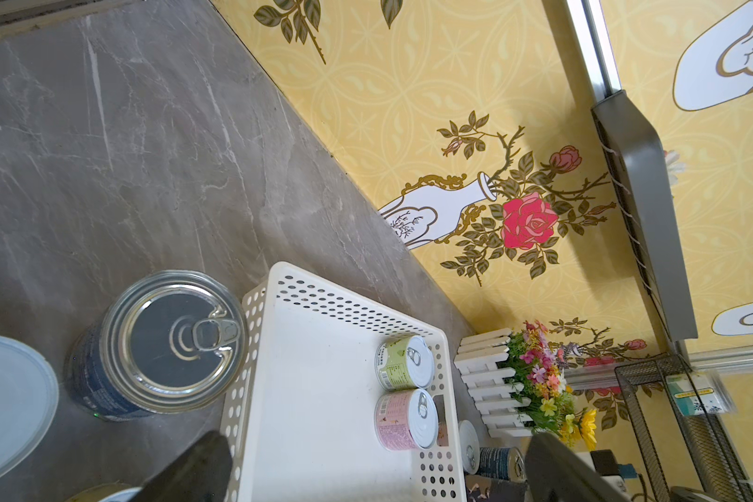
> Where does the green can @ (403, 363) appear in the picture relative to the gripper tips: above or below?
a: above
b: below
a
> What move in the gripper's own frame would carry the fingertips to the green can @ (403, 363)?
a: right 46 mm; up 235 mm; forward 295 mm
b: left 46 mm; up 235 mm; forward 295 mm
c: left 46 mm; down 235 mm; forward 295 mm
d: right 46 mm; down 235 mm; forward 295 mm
d
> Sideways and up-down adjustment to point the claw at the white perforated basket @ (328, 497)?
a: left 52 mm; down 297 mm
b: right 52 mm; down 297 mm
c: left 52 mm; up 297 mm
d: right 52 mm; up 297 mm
a
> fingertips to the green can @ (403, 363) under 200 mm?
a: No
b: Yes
a
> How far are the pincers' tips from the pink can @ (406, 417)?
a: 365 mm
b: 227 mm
a
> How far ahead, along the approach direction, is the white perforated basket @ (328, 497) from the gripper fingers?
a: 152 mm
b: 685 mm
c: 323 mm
a
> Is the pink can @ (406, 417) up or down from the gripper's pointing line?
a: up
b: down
b
